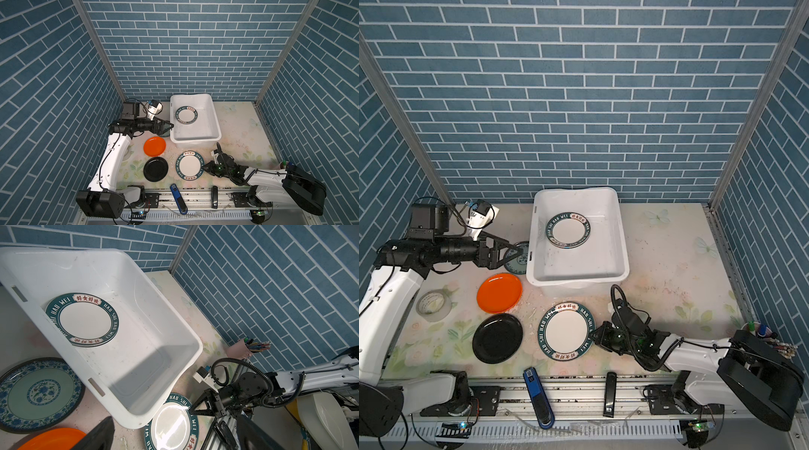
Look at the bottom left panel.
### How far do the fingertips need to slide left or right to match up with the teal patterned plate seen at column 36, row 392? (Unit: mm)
left: 307mm

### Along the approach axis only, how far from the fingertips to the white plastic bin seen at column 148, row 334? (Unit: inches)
16.1in

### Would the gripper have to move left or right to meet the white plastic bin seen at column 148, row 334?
left

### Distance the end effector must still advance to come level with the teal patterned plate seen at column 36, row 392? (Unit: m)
0.154m

